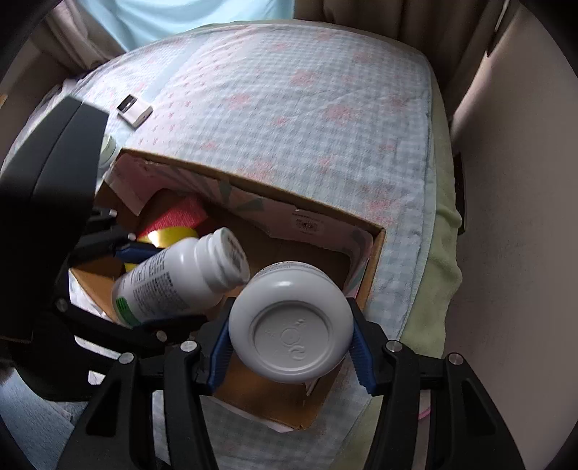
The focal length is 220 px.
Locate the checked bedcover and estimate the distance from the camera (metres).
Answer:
(306, 108), 0.295 metres

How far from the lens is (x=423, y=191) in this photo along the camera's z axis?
0.247 meters

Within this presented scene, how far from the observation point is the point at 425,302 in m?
0.234

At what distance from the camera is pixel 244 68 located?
332 mm

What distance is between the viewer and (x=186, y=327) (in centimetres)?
12.6

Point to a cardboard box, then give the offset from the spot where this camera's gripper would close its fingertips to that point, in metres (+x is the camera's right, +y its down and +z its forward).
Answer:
(374, 253), offset (0.059, -0.032, 0.020)

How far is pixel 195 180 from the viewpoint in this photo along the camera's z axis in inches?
8.02

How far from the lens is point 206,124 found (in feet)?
1.005

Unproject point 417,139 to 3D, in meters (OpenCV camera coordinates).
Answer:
(0.195, -0.163, 0.267)

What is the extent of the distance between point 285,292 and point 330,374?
0.300 feet

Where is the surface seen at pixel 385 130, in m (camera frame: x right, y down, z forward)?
(0.144, -0.174, 0.277)

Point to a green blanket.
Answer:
(448,270)

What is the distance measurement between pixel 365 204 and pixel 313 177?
0.074 metres

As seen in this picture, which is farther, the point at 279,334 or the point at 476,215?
the point at 476,215

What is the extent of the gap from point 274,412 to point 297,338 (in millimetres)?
104

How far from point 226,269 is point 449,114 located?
2.556ft

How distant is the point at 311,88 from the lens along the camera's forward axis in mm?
303

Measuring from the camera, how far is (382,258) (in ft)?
0.783

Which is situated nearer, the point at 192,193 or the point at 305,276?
the point at 305,276

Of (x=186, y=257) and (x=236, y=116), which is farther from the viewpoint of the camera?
(x=236, y=116)
